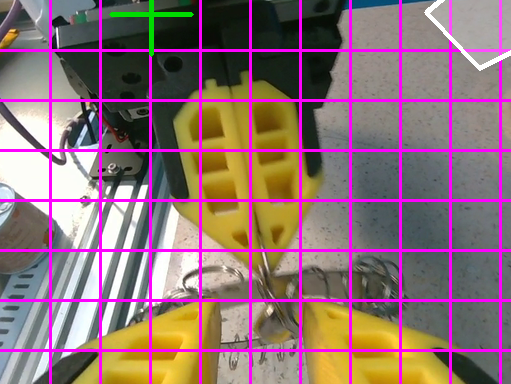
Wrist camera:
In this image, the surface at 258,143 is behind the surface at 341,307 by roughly two centimetres.
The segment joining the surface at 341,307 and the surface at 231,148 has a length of six centimetres.
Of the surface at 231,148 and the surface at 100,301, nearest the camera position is the surface at 231,148.
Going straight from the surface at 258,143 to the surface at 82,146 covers forty-two centimetres.
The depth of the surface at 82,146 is forty-four centimetres.
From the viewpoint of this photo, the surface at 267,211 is eleven centimetres away.
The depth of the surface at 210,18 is eleven centimetres.
